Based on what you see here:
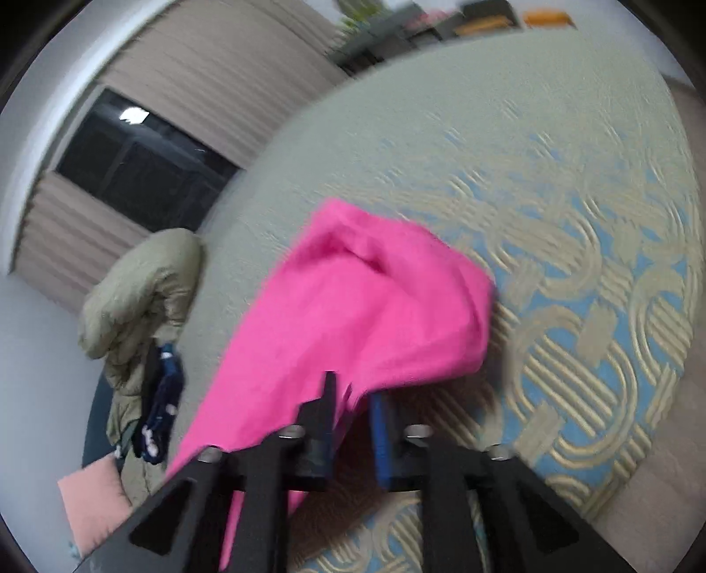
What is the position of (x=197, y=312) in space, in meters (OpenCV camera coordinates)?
(-0.471, 0.010, 0.717)

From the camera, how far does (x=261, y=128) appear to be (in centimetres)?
177.5

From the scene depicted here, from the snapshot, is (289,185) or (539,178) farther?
(289,185)

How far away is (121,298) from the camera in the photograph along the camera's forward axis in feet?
2.22

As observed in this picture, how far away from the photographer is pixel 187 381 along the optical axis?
1.872 feet

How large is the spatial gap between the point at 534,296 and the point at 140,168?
255.6cm

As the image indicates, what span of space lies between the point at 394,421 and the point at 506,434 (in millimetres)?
94

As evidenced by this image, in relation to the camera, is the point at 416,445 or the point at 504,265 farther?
the point at 504,265

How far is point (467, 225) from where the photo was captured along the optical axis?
0.671ft

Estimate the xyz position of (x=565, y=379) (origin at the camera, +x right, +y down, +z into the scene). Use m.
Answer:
(0.117, 0.039, 0.114)

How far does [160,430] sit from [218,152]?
204.3 centimetres

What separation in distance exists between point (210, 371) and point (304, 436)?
49.5 centimetres

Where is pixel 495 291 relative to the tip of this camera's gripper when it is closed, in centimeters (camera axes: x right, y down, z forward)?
(9.5, -4.8, 3.8)

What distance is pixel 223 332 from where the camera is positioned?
49.3cm

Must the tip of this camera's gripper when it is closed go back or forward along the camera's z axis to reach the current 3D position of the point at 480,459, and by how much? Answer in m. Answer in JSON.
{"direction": "back", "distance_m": 0.068}

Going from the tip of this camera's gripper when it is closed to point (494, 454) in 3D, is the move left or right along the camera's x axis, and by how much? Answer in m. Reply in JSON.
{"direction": "right", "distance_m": 0.038}

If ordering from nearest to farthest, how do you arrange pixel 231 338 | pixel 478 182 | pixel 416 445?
pixel 416 445, pixel 478 182, pixel 231 338

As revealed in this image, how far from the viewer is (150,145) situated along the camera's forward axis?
143.0 cm

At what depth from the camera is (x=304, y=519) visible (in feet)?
0.61

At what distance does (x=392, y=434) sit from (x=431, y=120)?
0.40m

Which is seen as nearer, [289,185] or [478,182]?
[478,182]

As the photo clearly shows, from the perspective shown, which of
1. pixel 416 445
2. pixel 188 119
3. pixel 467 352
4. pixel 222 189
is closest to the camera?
pixel 416 445

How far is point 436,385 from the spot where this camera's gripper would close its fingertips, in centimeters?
7.0

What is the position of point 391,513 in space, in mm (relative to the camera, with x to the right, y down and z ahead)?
(25, 140, 146)

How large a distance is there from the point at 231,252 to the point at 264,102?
73.37 inches

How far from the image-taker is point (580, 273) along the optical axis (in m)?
0.13

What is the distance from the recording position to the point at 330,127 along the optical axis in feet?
2.03
